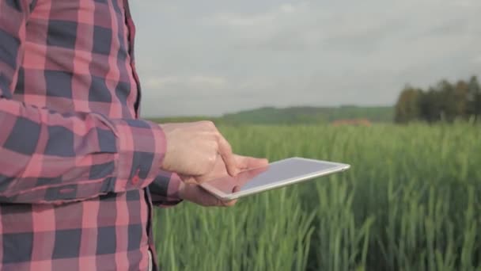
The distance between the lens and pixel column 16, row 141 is 1.29 m.
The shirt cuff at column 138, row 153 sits 1.39 m from the camera.
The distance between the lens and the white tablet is 1.57 m.
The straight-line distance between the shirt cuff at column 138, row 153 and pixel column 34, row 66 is 0.22 m.
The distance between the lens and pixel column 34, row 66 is 1.45 m.
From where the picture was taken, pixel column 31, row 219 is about 1.45 m away.
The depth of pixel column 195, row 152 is 1.40 m.
